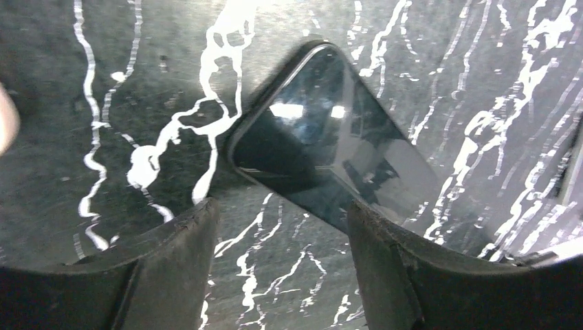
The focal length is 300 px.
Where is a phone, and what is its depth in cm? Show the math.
Pixel: (318, 146)
Endpoints: (290, 199), (381, 107)
Size in pixels = sqrt((381 - 290)**2 + (199 - 107)**2) = 129 px
Actual size ~ 7.1 cm
Distance from the camera = focal length * actual size / size in pixels = 300 * 7.1 / 129 = 16.5 cm
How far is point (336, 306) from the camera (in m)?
0.26
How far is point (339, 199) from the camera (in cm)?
18.5
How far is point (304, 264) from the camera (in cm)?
20.8
